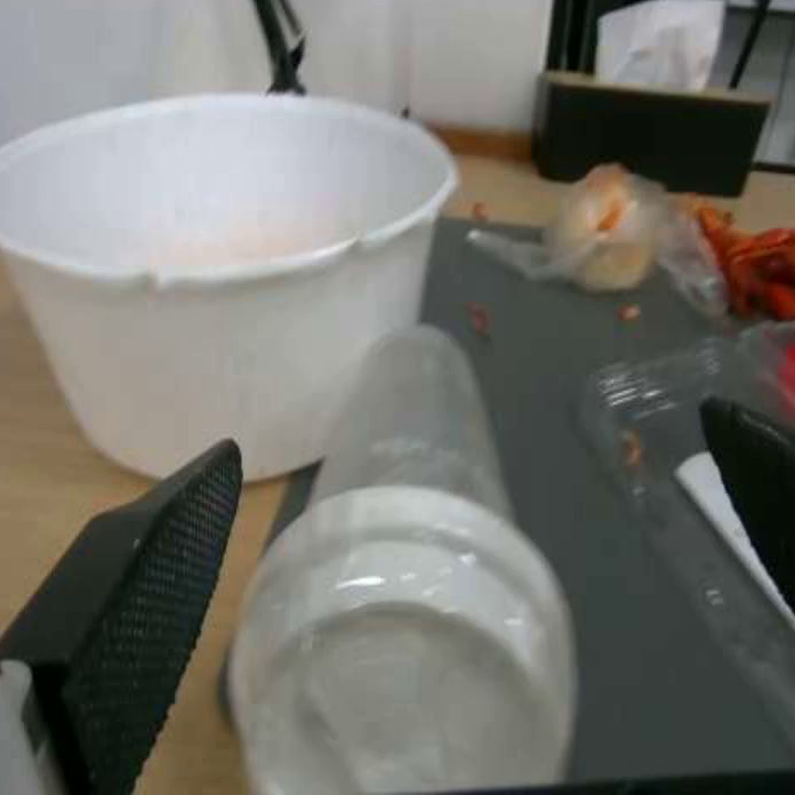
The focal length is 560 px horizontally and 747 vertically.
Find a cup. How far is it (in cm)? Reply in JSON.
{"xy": [410, 568], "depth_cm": 11.9}
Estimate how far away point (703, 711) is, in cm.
19.6
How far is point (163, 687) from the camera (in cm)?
8.5
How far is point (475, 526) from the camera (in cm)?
12.7
